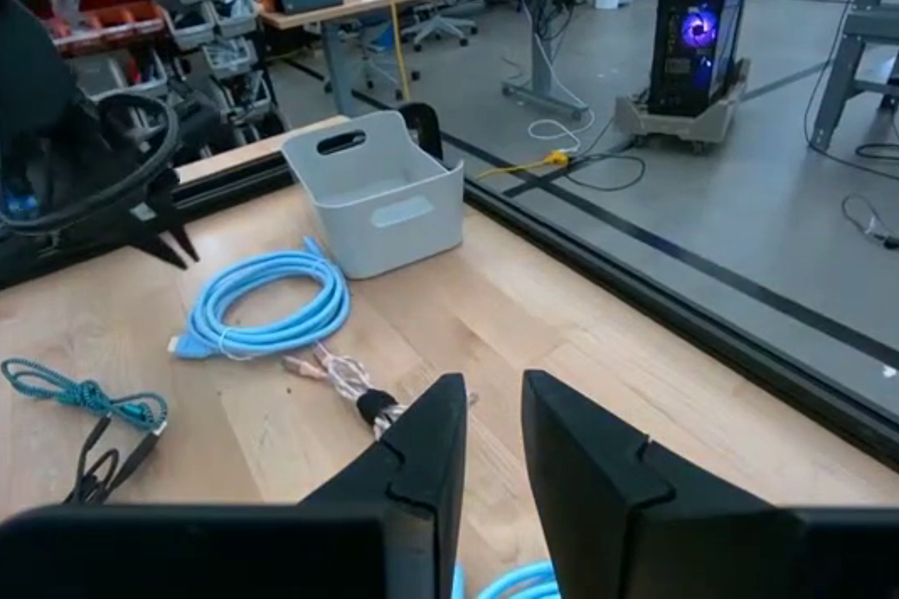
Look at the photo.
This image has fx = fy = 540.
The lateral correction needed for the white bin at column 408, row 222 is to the left.
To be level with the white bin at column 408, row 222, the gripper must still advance 0.37 m.
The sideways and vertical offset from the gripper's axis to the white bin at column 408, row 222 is 0.04 m left and 0.05 m down.
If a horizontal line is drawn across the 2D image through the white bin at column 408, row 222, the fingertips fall below it.
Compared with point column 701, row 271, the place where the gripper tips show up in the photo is lower.
